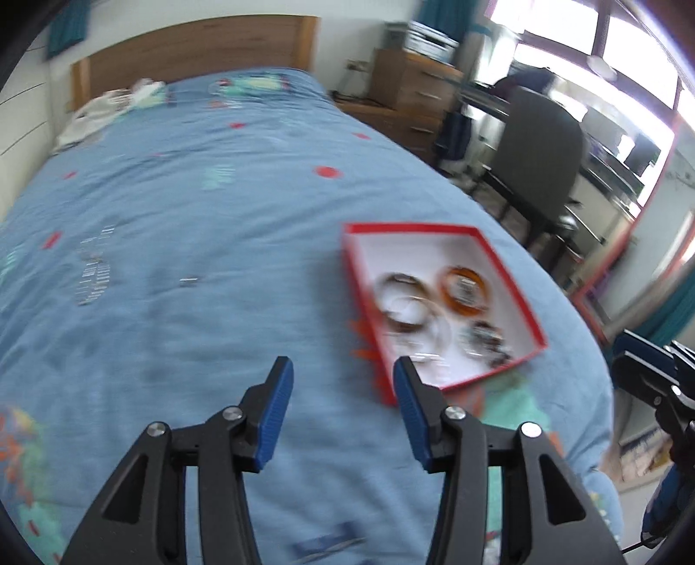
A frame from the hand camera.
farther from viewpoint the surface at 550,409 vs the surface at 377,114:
surface at 377,114
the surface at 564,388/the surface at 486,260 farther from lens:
surface at 486,260
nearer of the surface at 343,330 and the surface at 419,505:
surface at 419,505
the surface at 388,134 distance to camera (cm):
149.4
